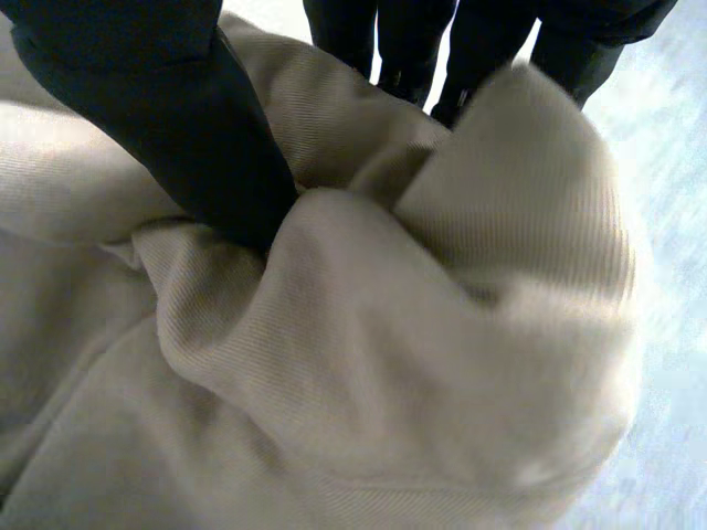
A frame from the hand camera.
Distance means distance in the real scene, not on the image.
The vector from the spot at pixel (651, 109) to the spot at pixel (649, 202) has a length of 5.6 inches.
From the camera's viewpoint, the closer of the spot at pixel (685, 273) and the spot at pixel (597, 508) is the spot at pixel (597, 508).
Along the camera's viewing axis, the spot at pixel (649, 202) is 25.1 inches out.
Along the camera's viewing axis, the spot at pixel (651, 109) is 25.5 inches out.
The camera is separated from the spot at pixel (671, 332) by 25.0 inches.
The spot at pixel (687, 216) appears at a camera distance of 25.8 inches.
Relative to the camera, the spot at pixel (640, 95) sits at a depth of 25.4 inches.
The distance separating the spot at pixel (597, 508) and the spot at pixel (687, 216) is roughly 17.5 inches.
